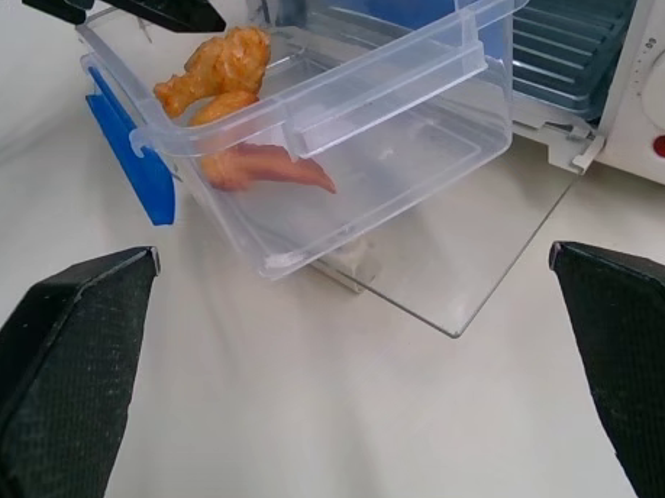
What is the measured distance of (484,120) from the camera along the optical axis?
248mm

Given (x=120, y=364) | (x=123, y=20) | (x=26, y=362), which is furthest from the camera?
(x=123, y=20)

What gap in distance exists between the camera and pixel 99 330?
7.7 cm

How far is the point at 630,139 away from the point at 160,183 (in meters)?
0.220

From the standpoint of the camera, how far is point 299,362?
26.5cm

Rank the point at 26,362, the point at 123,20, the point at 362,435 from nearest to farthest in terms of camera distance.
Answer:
the point at 26,362, the point at 362,435, the point at 123,20

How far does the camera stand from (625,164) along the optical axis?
0.920 ft

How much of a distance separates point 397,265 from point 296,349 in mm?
69

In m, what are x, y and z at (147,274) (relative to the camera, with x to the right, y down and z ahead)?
(-0.032, 0.004, 0.097)

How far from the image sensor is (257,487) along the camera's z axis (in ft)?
0.749

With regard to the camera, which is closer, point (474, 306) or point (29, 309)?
point (29, 309)

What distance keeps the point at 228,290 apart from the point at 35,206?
0.140 metres

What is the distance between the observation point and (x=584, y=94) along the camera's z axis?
295mm

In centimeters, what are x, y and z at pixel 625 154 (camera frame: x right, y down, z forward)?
(14.4, -4.7, 27.8)

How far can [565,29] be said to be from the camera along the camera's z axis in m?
0.350

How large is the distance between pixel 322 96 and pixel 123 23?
0.610ft

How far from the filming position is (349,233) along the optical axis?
21.8 centimetres

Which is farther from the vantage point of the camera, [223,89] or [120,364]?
[223,89]

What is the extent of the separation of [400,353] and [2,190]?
10.70 inches

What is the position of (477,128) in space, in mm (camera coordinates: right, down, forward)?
(64, -54, 250)

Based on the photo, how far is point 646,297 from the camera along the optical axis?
0.075 metres

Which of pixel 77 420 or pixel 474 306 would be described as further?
pixel 474 306

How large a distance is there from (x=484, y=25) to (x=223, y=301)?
180mm
